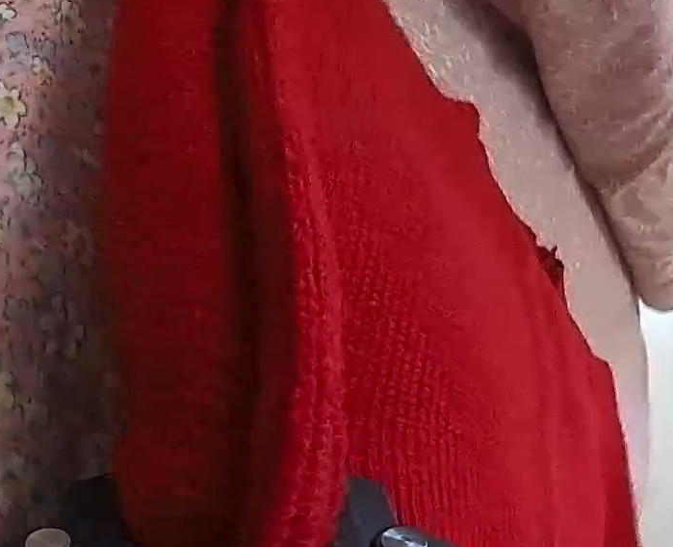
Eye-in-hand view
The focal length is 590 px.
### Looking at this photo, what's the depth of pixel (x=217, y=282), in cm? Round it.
10 cm

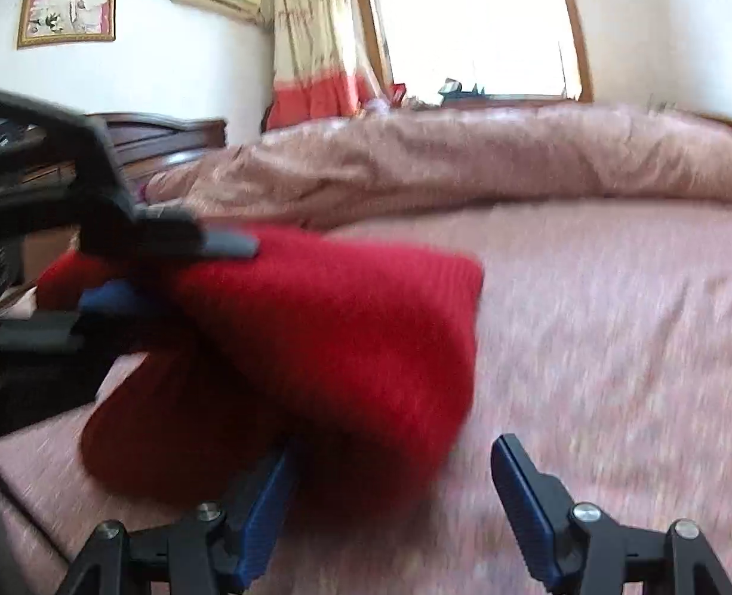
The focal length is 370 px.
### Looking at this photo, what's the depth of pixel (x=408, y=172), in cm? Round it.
54 cm

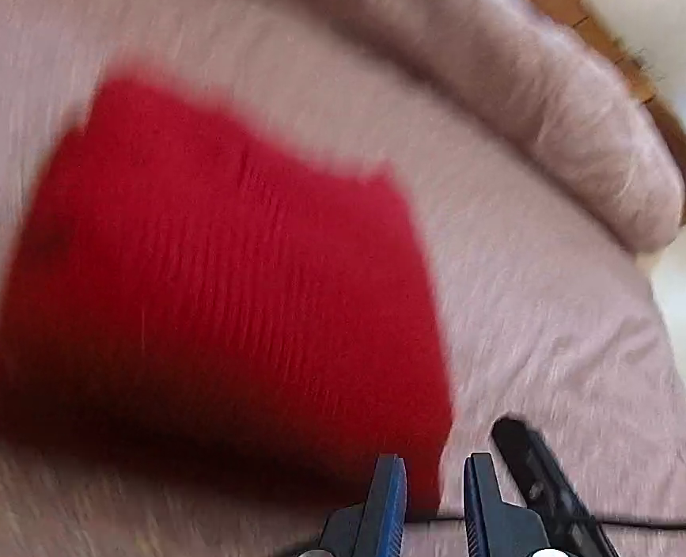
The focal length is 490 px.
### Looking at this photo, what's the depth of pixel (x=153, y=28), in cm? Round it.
34 cm

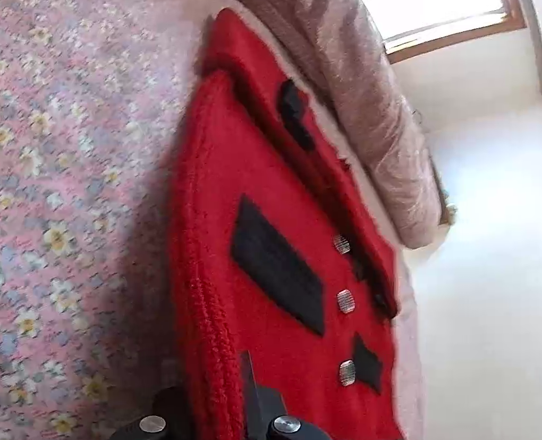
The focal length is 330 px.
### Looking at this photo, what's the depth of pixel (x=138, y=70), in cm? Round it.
16 cm

